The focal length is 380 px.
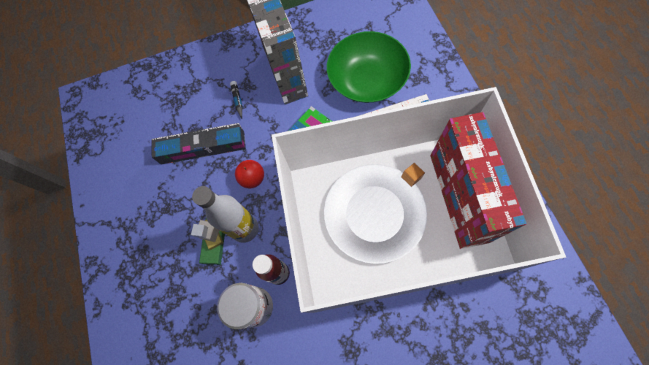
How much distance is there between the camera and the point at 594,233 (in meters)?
1.576

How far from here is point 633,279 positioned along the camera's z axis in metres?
1.507

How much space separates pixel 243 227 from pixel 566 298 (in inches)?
23.90

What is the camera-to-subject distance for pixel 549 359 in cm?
66.5

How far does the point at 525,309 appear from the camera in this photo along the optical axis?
0.694 meters

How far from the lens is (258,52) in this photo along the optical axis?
934 mm

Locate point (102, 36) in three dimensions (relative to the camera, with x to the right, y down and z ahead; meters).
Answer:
(-1.255, -0.823, 2.142)

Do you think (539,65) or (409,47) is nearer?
(409,47)

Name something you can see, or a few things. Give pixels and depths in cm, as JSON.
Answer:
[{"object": "box", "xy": [198, 144], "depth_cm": 81.3}, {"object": "can", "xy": [244, 306], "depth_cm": 62.9}, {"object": "bottle", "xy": [226, 214], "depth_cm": 62.9}]

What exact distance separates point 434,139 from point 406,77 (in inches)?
5.71

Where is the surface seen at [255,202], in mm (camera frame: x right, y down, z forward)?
(-147, 43, 805)

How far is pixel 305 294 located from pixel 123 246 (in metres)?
0.432

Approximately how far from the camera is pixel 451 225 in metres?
0.752

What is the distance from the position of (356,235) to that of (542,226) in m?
0.324

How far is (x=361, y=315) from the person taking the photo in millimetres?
713

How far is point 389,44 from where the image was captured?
2.843 feet

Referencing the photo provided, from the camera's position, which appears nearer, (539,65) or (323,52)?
(323,52)

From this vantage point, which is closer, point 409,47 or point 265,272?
point 265,272
